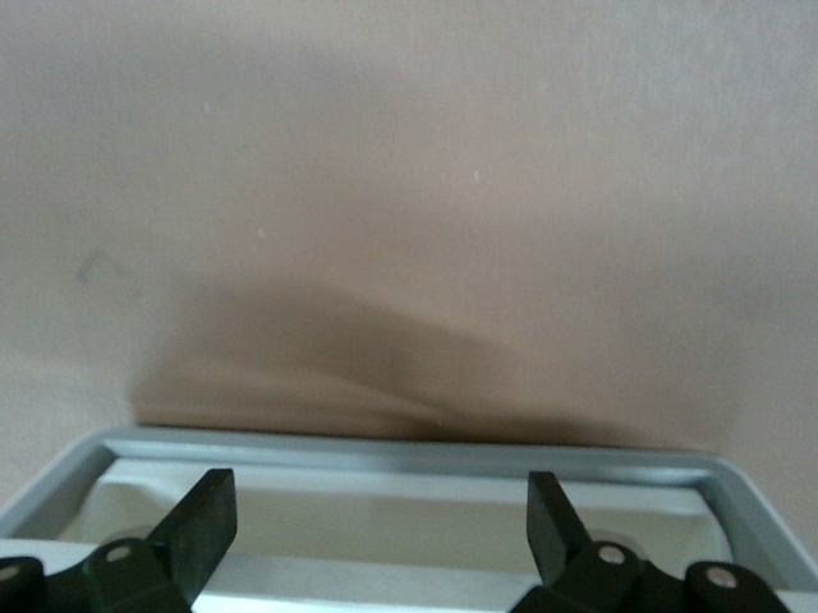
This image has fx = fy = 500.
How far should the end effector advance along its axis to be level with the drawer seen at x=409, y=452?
46 mm.
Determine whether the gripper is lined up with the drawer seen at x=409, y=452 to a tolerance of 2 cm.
Yep
